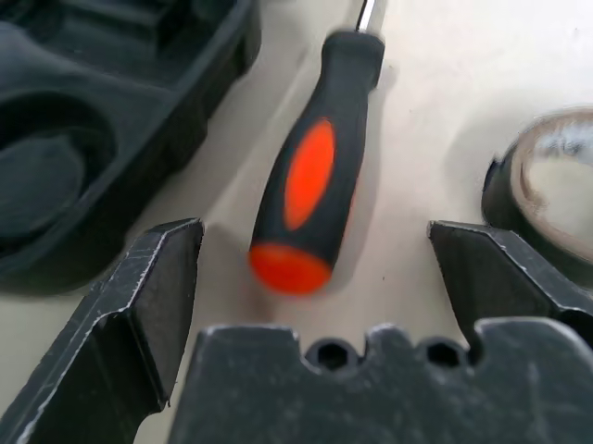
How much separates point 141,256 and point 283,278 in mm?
38

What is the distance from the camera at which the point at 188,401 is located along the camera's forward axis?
0.145 feet

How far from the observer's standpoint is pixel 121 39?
13.2 cm

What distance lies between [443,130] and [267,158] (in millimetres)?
61

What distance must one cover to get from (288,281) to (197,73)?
64mm

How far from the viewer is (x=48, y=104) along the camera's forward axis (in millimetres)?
112

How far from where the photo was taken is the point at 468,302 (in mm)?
85

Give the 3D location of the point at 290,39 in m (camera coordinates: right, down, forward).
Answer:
(-0.001, -0.071, 0.145)

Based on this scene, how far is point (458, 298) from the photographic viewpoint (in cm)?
9.2

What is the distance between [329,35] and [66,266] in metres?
0.107

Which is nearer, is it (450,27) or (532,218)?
(532,218)

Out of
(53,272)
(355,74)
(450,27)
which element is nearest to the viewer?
(53,272)

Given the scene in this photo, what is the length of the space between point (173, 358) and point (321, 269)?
41mm

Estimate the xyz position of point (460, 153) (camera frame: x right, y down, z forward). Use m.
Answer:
(0.055, -0.022, 0.122)

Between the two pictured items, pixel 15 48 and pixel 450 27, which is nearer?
pixel 15 48

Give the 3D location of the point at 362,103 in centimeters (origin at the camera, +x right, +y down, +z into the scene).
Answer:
(2.2, -3.8, 11.8)

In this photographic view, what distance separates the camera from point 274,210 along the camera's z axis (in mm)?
97

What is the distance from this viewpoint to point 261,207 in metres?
0.101

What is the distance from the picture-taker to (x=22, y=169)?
0.346 feet

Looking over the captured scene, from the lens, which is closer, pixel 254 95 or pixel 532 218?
pixel 532 218

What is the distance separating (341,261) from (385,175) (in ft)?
0.109

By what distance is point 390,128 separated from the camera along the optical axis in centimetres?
12.8

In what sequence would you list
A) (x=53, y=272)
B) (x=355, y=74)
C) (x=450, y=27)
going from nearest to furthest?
(x=53, y=272) < (x=355, y=74) < (x=450, y=27)
